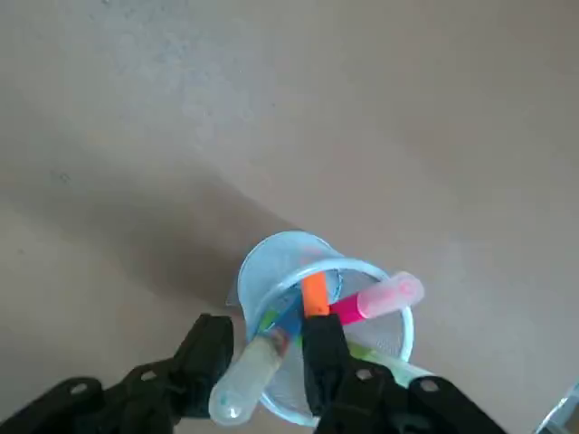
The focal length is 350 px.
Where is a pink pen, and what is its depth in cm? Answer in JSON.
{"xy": [381, 297], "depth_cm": 15.3}
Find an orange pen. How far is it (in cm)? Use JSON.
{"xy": [314, 293], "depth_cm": 16.3}
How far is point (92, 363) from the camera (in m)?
0.242
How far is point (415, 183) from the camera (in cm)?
27.6
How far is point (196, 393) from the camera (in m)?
0.108
